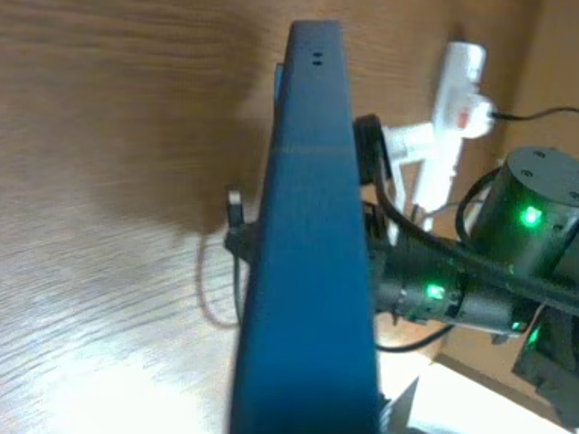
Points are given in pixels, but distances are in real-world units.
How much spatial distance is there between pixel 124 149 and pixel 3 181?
0.062 meters

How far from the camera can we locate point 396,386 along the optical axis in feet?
2.783

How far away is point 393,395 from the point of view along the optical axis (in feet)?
2.828

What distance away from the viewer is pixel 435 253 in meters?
0.299

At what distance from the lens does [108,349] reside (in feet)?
0.997

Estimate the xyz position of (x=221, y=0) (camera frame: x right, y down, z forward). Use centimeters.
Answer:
(-3.9, -12.5, 29.3)

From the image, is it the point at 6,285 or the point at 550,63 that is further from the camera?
the point at 550,63

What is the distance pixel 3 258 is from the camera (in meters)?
0.236

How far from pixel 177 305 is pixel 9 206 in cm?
13.7

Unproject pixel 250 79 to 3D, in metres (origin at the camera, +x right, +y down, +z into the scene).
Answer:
(-0.025, -0.090, 0.332)

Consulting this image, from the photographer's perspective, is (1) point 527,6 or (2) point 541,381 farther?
(1) point 527,6

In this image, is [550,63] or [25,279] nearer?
[25,279]

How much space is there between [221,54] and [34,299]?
17.3 cm

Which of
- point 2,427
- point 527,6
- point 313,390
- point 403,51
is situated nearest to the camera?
point 313,390

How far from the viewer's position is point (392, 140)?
11.97 inches

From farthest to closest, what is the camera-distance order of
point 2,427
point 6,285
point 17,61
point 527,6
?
point 527,6 > point 2,427 > point 6,285 > point 17,61

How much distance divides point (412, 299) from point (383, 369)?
1.619ft

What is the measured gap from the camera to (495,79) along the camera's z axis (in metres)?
0.776

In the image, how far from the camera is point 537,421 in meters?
0.973

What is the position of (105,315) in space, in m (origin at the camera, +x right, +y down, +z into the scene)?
(-0.107, 0.058, 0.294)

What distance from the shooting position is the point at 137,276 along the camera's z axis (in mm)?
305

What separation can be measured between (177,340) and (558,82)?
844 mm

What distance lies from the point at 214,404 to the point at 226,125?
233 millimetres
